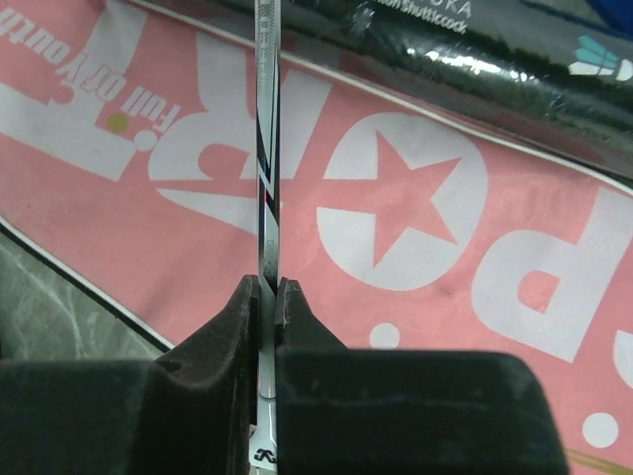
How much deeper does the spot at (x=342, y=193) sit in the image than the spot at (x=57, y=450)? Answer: Depth-wise, the spot at (x=342, y=193) exceeds the spot at (x=57, y=450) by 21 cm.
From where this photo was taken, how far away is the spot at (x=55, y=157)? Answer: The spot at (x=55, y=157) is at a depth of 23 cm.
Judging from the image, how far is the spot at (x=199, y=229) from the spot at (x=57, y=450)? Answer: The segment joining the spot at (x=199, y=229) and the spot at (x=57, y=450) has a length of 22 cm.
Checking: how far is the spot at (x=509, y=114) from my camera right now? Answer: Relative to the camera, the spot at (x=509, y=114) sits at a depth of 23 cm.
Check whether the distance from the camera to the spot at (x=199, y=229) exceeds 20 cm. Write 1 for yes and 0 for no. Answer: 1
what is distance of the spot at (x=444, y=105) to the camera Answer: The estimated depth of the spot at (x=444, y=105) from the camera is 24 cm.
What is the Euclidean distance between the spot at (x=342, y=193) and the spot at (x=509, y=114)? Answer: Straight-line distance, the spot at (x=342, y=193) to the spot at (x=509, y=114): 10 cm.
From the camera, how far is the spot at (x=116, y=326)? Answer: The spot at (x=116, y=326) appears at a camera distance of 27 cm.
